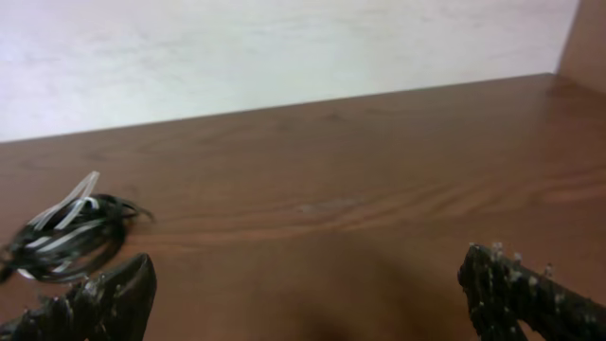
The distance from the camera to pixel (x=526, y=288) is 6.9cm.
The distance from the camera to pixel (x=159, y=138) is 55.1cm.
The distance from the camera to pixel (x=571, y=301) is 6.2cm.
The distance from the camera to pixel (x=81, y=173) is 47.9cm.
